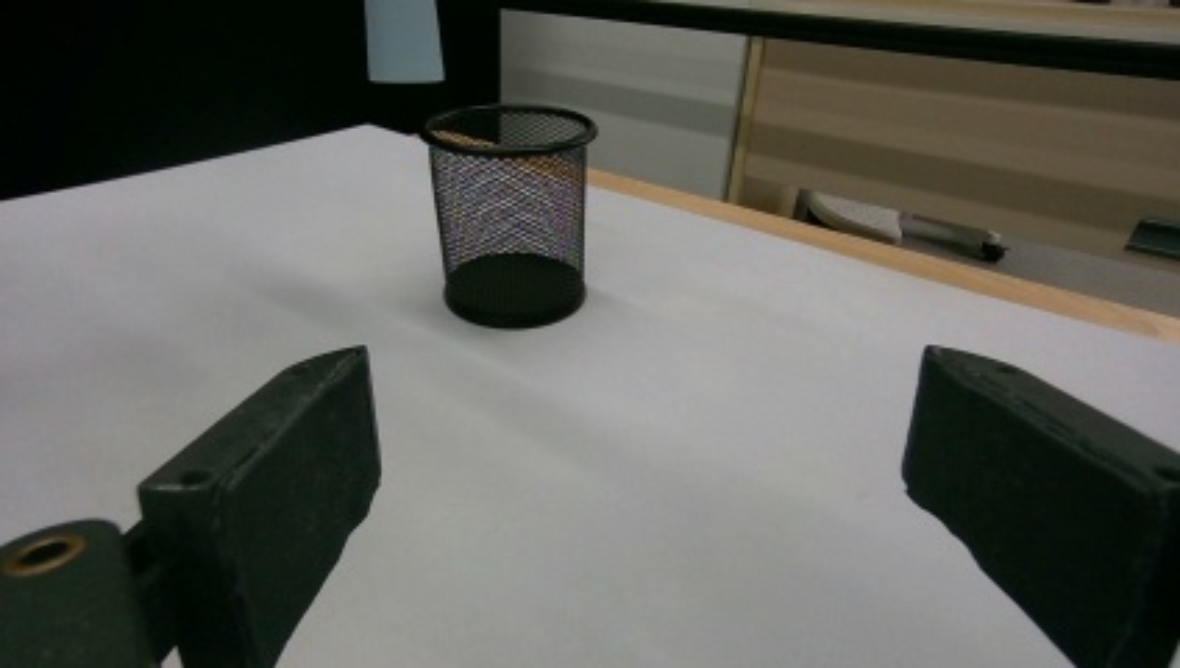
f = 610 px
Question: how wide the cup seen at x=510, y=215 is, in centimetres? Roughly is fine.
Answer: Approx. 7 cm.

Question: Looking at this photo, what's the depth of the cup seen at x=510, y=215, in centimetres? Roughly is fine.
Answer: Approx. 29 cm.

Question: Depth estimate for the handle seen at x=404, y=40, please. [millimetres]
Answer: Approx. 238 mm.

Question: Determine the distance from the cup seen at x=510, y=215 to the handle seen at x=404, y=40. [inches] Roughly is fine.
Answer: Approx. 3 in.

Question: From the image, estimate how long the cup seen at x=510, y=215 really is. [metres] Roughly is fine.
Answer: Approx. 0.13 m.

